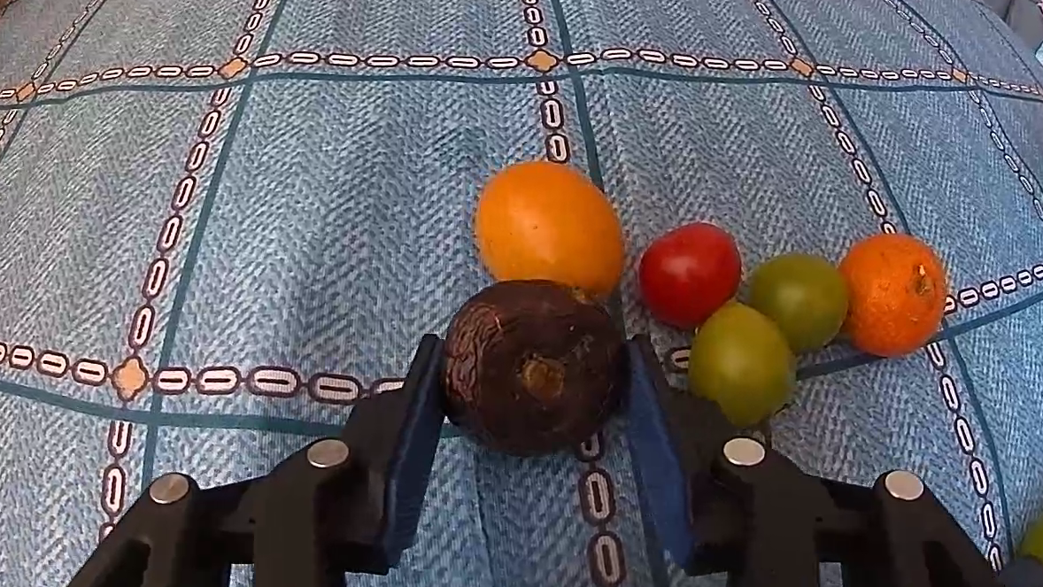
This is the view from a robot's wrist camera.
If a line-scan sensor read this frame column by column starting from the right edge, which would it capture first, the red tomato at <692, 271> or the dark brown wrinkled fruit at <535, 355>?
the red tomato
Suppose someone rolled the red tomato at <692, 271> directly at the dark brown wrinkled fruit at <535, 355>. Would it head toward the right or left of the photo?
left
